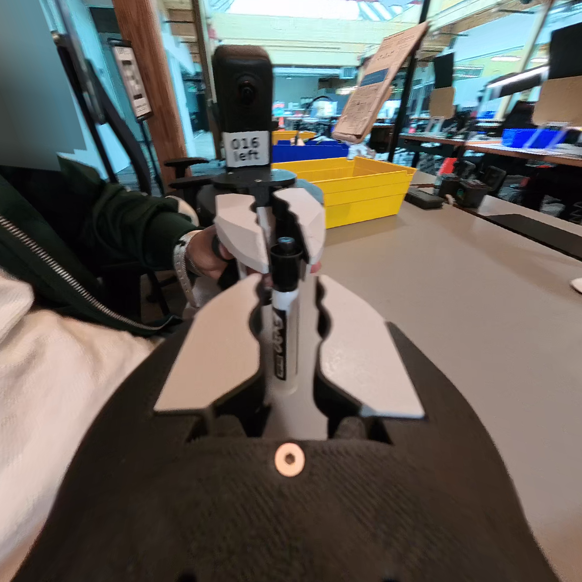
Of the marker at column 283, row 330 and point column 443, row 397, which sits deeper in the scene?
The marker at column 283, row 330.
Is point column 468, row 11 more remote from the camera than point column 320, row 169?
Yes.
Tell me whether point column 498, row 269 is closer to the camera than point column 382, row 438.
No.
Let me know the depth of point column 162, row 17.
About 4881 mm.
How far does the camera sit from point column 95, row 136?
About 653 mm.
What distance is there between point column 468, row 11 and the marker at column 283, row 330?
About 8328 mm.
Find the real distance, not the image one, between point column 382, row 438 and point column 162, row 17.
About 7767 mm.
